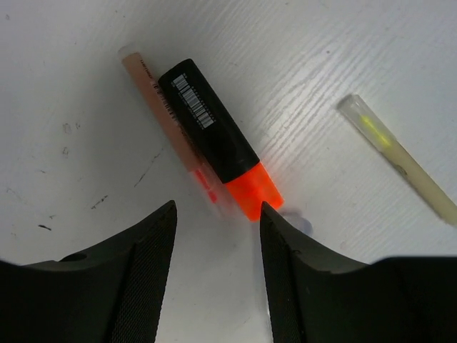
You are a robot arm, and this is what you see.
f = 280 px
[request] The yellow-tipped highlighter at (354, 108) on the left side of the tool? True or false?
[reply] false
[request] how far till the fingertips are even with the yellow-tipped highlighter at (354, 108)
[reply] 5.8cm
